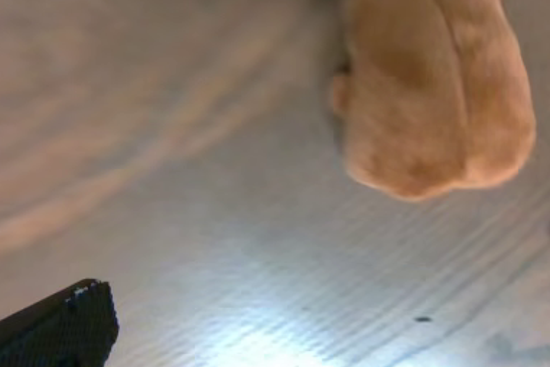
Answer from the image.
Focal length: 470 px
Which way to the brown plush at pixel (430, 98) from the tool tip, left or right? Confirmed: right.
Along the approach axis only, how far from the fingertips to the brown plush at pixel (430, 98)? Still 0.096 meters.
